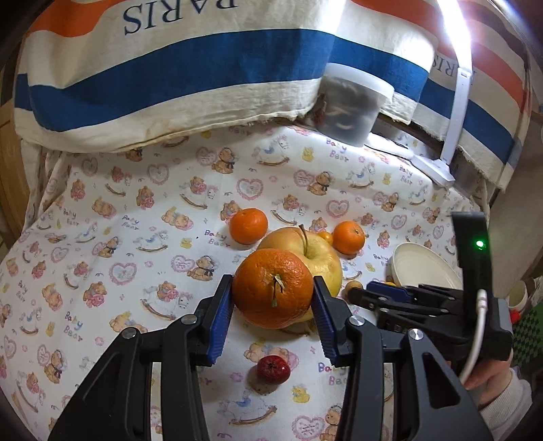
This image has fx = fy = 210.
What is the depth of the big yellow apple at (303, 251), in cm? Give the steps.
Real size ≈ 7.7 cm
Endpoints: (271, 232), (343, 275)
Apparent size = √((343 - 271)² + (275 - 232)²) = 84 px
Distance from the camera = focal length · real size / apparent size = 210 · 7.7 / 84 = 19.2 cm
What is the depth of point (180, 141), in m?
0.235
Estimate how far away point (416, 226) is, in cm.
33.2
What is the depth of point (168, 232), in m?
0.257
